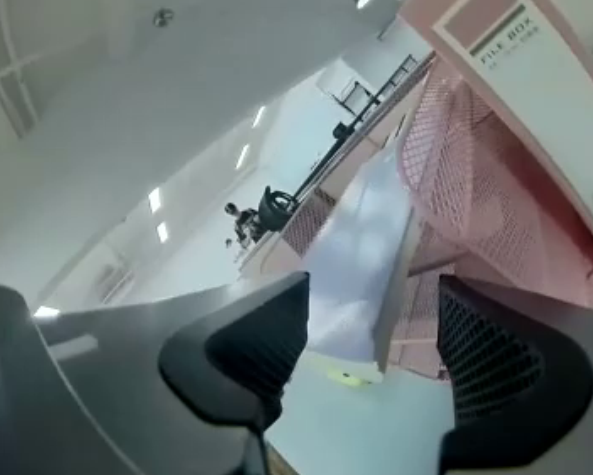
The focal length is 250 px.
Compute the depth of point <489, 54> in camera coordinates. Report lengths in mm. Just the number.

73

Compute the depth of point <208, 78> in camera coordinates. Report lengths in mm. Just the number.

2724

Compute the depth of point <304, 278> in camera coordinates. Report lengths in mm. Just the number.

100

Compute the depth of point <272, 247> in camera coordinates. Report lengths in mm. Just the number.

1703

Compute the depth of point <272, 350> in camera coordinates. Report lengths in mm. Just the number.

90

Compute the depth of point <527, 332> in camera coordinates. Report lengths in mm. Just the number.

48

